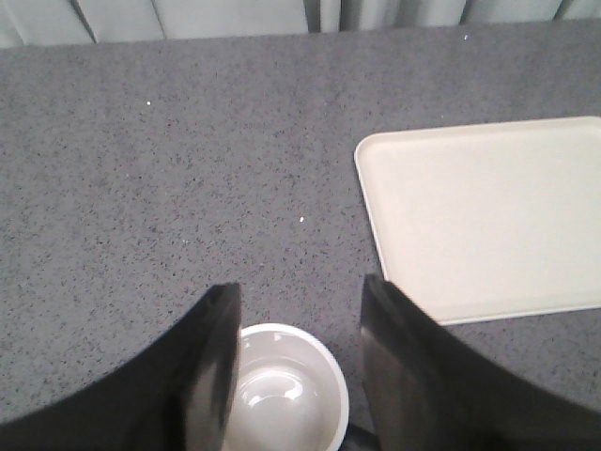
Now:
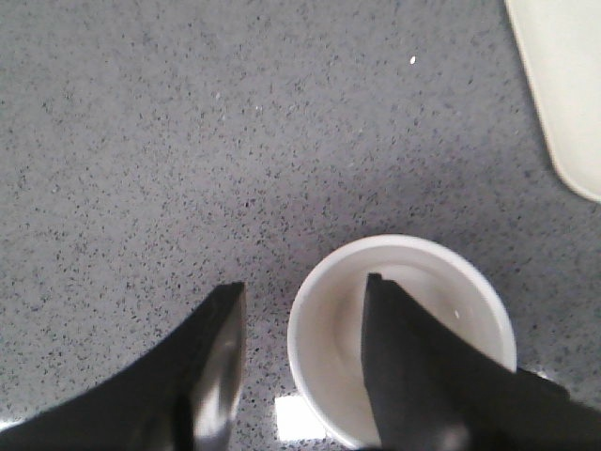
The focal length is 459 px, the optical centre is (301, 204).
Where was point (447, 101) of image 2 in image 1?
[323, 249]
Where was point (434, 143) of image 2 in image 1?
[312, 277]
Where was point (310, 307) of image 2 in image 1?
hidden
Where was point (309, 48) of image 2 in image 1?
[229, 203]
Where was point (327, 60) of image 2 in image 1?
[241, 213]
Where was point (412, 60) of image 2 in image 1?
[301, 219]
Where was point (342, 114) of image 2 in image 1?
[249, 251]
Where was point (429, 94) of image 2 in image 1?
[311, 243]
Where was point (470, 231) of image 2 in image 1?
[334, 342]
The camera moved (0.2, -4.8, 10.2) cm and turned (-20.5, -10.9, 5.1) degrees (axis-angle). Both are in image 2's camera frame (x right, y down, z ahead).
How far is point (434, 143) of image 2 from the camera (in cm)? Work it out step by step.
In image 1: (312, 277)
Lens distortion: small
Without the rotation = (312, 277) rotated by (20.5, 10.9, -5.1) degrees = (401, 105)
Parallax in y = 105 - 143 = -38 px
Pixels from centre = 105 - 204 = -99 px
Depth = (focal length * move down - pixels from centre * move ahead) / parallax = (459 * (-4.8) - (-99) * 10.2) / (-38) = (-2203.2 - (-1009.8)) / (-38) = -1193.4 / (-38) = 31.4 cm
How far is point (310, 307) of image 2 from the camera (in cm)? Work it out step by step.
In image 1: hidden, so can't triangulate
Estimated depth ≈ 22.3 cm
